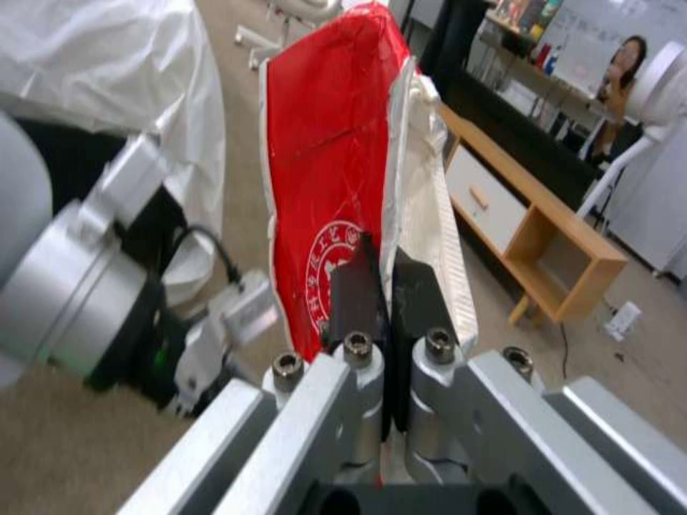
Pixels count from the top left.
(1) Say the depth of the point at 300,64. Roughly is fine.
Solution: Roughly 150 millimeters.
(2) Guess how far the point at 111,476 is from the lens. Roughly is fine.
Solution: About 593 millimeters from the camera.
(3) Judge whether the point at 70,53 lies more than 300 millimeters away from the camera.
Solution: Yep
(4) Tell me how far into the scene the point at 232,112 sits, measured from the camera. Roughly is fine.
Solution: Estimated at 1723 millimeters.
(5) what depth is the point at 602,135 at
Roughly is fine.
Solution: I'd estimate 2721 millimeters.
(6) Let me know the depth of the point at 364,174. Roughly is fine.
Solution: Somewhere near 141 millimeters.
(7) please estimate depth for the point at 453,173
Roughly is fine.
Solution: I'd estimate 1769 millimeters.
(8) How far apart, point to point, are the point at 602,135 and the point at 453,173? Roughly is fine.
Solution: I'd say 1807 millimeters.
